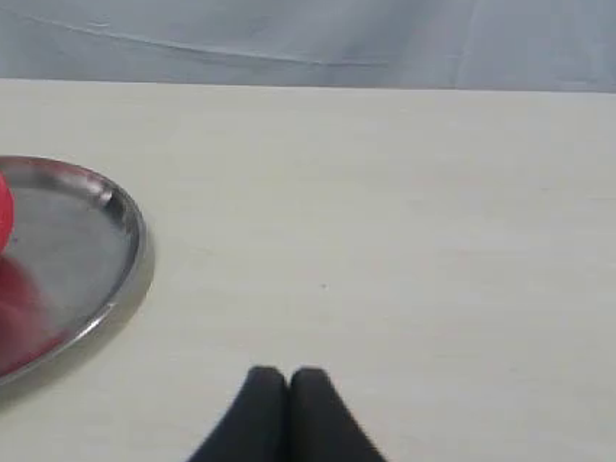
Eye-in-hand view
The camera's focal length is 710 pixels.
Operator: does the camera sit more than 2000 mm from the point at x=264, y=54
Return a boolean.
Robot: False
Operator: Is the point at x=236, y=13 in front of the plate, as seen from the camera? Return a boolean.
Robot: False
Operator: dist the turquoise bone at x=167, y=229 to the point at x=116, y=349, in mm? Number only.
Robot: Not found
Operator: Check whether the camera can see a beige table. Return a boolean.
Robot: True
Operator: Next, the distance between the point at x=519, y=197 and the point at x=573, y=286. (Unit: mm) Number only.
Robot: 100
